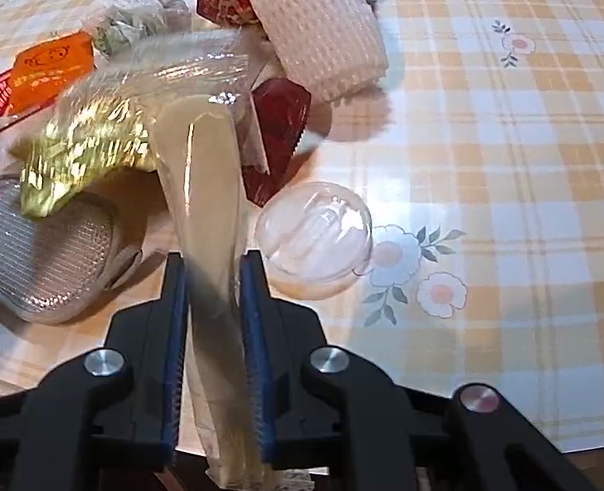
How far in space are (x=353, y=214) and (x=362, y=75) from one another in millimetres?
99

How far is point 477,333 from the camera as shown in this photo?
235mm

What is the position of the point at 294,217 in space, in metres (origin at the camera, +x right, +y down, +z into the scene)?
(-0.004, -0.017, 0.290)

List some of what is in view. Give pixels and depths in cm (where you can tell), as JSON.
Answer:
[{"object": "white foam net", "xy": [315, 19]}, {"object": "gold foil wrapper", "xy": [85, 148], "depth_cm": 22.9}, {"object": "clear round lid", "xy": [319, 236]}, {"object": "long pale plastic sleeve", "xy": [203, 188], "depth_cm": 12.3}]

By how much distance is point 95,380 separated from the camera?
7.2 centimetres

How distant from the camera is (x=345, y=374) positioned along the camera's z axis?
80 mm

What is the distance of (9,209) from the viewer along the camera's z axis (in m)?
0.295

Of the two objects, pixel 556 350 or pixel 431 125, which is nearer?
pixel 556 350

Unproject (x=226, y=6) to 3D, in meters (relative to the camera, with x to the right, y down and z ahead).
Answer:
(-0.058, -0.192, 0.358)

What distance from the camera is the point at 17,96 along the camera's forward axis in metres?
0.316

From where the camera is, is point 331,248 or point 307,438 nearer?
point 307,438

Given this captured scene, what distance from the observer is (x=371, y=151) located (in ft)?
1.022

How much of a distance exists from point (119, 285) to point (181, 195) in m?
0.168

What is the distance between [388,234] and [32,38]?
0.494 meters

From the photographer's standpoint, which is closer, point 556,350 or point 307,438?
point 307,438

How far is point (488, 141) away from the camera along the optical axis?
0.992 ft

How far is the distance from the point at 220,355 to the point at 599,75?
36.4cm

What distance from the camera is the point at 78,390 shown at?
0.069m
